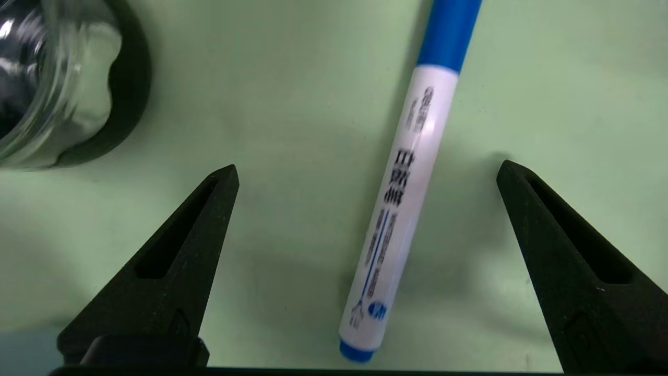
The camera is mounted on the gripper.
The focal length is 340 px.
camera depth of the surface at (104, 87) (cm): 11
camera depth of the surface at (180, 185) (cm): 15
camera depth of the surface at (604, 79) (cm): 13
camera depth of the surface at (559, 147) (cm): 13
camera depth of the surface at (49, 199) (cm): 15
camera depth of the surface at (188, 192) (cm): 15
